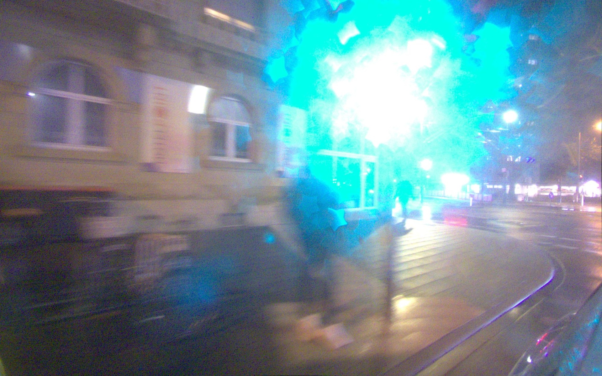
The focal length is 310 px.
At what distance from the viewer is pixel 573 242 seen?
8908 mm

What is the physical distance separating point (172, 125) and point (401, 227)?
25.1ft

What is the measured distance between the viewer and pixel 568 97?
49594 millimetres

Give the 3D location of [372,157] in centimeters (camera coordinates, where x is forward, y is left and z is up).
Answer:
(1302, -318, 110)

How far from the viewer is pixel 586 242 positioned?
8.88 meters

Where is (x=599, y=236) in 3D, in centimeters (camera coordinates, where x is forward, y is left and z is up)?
(985, -957, -158)

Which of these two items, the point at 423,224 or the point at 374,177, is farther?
the point at 374,177

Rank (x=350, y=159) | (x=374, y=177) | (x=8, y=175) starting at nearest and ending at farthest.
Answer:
(x=8, y=175)
(x=374, y=177)
(x=350, y=159)

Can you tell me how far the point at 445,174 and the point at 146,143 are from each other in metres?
68.2

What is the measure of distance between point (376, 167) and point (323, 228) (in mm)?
5111

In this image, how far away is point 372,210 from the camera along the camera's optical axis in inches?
513

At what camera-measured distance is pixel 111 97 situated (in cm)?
698

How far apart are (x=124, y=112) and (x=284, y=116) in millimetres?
4473

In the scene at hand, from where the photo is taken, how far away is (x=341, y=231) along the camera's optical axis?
8933mm

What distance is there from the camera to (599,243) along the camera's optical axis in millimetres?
8673

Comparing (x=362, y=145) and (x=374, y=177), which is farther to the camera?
(x=374, y=177)

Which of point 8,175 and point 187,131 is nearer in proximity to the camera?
point 8,175

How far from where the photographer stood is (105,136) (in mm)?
6963

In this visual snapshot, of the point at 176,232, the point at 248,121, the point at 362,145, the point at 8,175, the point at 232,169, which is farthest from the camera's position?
the point at 362,145

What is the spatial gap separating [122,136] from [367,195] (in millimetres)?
10165

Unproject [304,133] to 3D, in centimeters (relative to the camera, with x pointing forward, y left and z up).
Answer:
(1029, -26, 160)

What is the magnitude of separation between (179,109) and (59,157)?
268 cm

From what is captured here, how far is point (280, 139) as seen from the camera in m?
9.70
